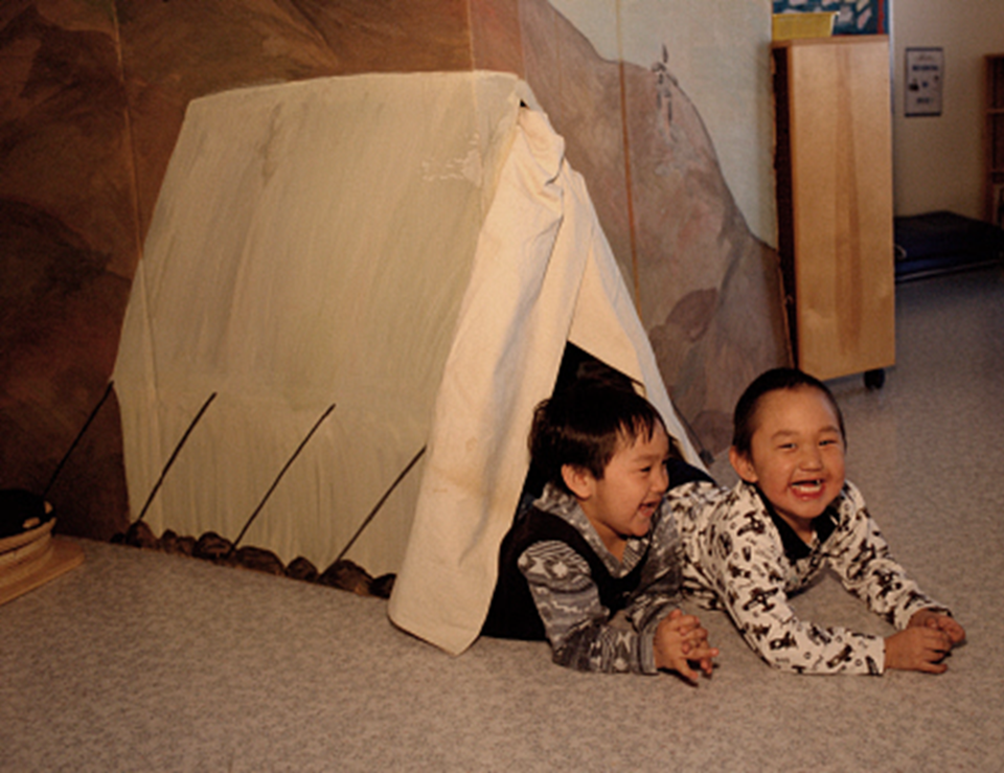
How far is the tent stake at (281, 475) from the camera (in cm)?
200.8
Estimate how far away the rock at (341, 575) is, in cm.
193.7
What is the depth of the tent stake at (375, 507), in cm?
186.5
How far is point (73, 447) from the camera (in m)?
2.273
